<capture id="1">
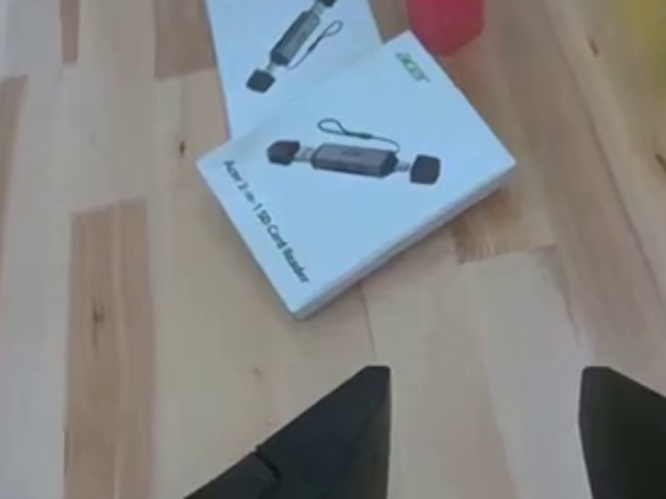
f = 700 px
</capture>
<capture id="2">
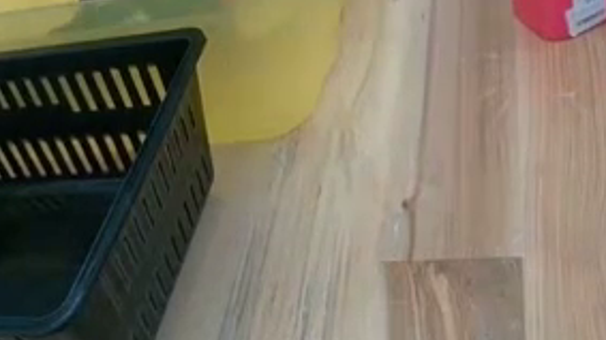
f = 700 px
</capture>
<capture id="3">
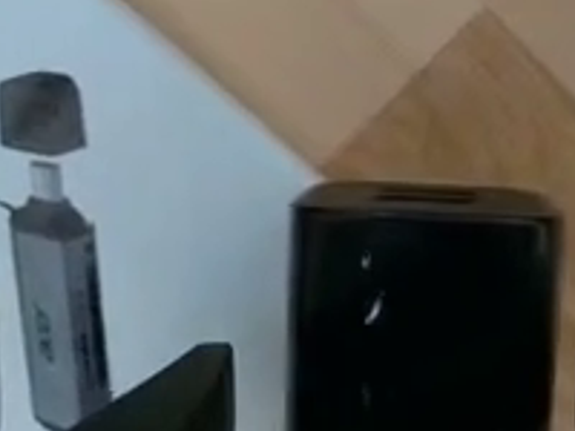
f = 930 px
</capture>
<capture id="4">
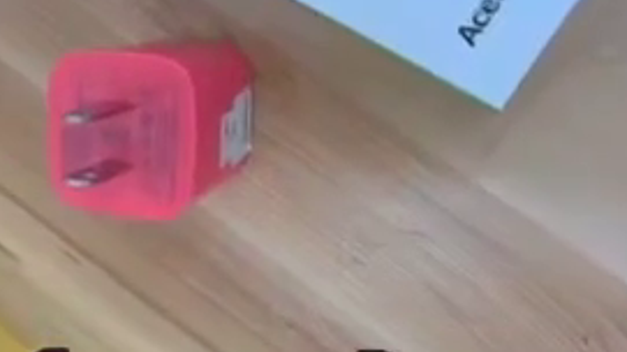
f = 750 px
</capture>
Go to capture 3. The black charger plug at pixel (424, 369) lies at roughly 10.5 centimetres from the camera.
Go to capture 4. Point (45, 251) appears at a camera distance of 20.6 centimetres.
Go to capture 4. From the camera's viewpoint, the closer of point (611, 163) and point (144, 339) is point (611, 163).
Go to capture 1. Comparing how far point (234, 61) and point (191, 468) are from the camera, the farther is point (234, 61).
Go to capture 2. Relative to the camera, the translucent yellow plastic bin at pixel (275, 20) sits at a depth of 22.9 centimetres.
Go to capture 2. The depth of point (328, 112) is 26.6 centimetres.
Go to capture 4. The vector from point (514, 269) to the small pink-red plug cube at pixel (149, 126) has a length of 8.7 centimetres.
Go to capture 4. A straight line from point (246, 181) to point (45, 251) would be 6.6 centimetres long.
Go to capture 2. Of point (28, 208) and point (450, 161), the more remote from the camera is point (28, 208).
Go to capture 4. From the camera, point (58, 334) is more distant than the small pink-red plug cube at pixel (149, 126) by 6.4 centimetres.
